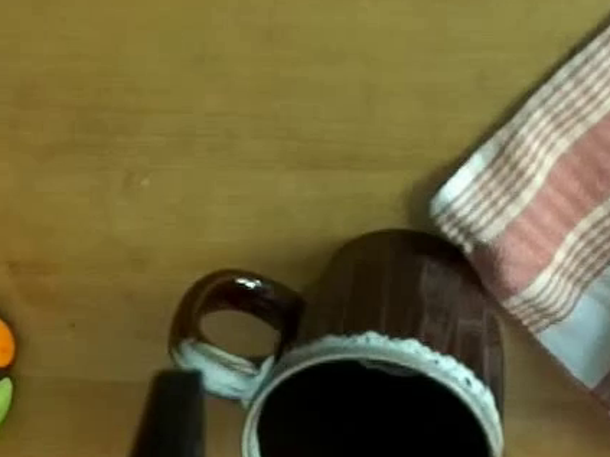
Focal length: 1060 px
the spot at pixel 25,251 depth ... 38.8cm.
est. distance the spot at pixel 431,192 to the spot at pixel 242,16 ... 8.3cm.
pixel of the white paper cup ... White paper cup not found.
